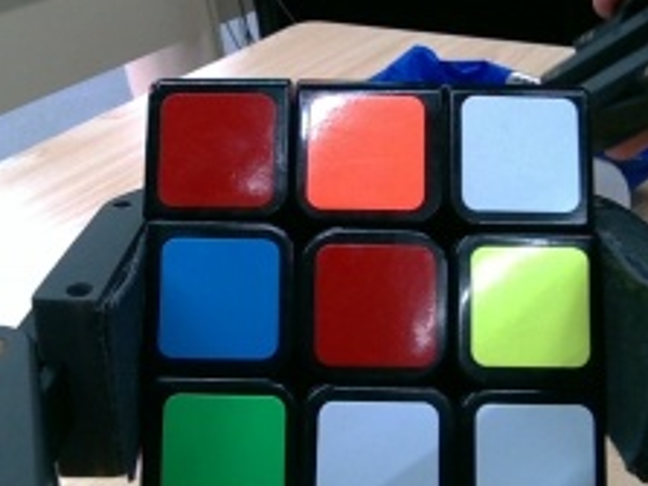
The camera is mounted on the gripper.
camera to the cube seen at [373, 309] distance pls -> 8.6 centimeters.
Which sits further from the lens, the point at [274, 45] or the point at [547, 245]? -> The point at [274, 45].
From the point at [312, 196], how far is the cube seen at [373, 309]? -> 1.8 centimeters.
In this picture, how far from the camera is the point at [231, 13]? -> 194.1 centimeters.
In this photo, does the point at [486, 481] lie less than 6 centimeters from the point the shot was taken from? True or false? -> False.
